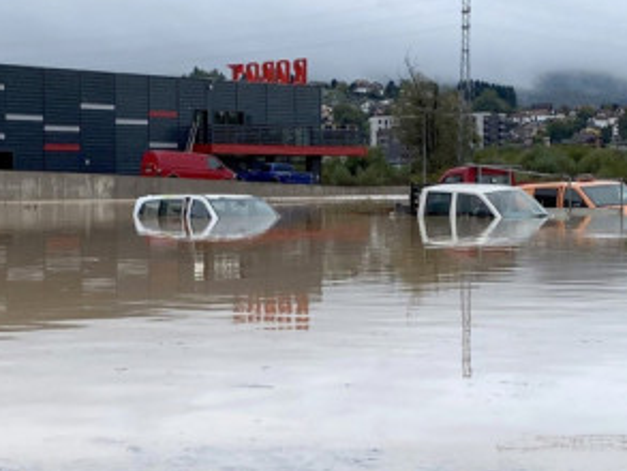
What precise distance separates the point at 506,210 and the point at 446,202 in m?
2.49

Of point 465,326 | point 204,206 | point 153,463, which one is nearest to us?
point 153,463

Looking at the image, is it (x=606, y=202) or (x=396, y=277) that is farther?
(x=606, y=202)

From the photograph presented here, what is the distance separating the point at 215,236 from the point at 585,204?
14.1m

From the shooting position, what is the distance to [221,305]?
571 inches

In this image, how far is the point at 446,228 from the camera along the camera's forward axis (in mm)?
32969

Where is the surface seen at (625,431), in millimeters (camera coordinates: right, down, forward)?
(1748, 1096, 7383)

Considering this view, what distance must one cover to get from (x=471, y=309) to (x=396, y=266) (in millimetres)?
6371

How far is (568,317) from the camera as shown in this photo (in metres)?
13.0

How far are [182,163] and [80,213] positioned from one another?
31073mm

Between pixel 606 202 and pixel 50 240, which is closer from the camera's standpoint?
pixel 50 240

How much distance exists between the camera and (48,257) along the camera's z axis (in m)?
23.0

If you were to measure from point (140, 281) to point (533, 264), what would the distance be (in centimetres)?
614

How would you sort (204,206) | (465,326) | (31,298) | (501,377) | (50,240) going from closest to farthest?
(501,377) → (465,326) → (31,298) → (50,240) → (204,206)

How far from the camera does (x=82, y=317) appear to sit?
13.4 meters

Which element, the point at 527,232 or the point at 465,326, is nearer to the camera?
the point at 465,326

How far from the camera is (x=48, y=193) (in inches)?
2386

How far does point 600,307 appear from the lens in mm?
13897

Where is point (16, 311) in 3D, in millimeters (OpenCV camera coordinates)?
(-3100, 792, 14084)

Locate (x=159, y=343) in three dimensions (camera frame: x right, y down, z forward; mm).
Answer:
(-1297, 912, 11326)

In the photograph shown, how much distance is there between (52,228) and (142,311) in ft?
71.9

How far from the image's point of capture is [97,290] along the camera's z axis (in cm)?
1657

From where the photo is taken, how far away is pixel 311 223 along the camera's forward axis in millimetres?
37612
